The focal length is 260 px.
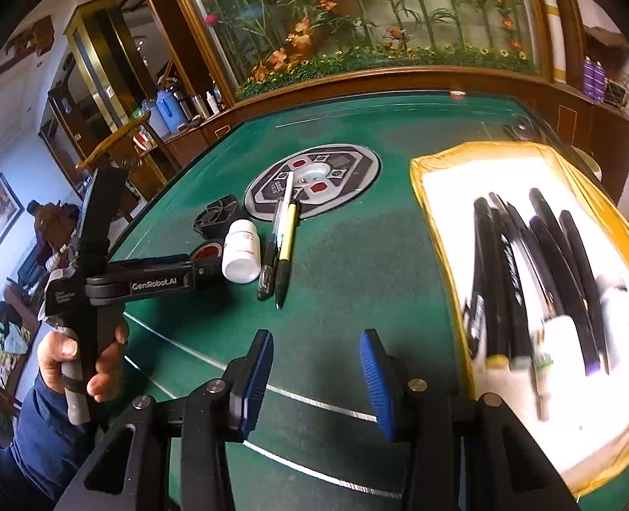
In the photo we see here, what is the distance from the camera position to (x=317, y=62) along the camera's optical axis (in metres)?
1.08

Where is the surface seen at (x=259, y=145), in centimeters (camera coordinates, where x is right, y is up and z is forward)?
(-11.8, 23.6, 50.5)

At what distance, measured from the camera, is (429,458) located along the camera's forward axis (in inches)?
1.69

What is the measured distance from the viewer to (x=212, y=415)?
0.06 meters

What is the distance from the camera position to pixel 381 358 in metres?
0.10

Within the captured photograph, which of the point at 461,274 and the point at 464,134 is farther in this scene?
the point at 464,134

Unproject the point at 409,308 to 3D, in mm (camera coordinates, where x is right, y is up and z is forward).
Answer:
(66, -37, 168)

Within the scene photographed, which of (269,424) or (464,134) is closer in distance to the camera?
(269,424)

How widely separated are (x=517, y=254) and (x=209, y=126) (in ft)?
5.51

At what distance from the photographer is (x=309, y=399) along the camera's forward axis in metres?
0.14

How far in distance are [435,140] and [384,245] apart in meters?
0.23

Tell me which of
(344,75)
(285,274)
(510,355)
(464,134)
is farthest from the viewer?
(344,75)

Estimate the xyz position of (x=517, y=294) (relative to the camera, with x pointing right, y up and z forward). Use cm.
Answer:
(13.4, -2.4, 12.9)

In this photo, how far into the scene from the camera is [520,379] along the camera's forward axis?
0.10 metres

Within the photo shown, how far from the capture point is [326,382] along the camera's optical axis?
0.493 ft

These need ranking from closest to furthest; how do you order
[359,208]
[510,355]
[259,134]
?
[510,355] → [359,208] → [259,134]

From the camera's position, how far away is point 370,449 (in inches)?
4.45

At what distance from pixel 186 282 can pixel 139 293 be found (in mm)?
38

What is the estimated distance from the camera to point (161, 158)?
1673 mm

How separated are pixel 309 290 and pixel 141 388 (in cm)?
19.0

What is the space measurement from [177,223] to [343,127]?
341mm

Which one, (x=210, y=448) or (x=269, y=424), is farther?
(x=269, y=424)

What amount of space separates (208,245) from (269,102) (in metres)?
1.30
